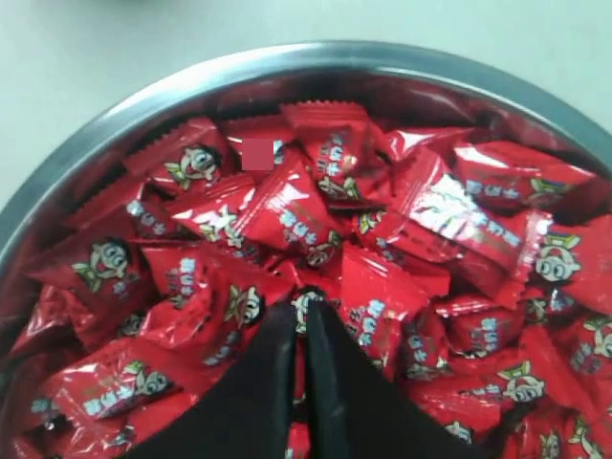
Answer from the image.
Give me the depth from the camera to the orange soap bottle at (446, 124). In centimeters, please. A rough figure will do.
No orange soap bottle in this image

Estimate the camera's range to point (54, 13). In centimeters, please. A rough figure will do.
17 cm

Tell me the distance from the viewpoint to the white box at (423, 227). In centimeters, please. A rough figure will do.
Not in this picture

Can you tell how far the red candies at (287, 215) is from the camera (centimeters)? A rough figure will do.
15 cm

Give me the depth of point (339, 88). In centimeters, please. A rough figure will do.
14 cm

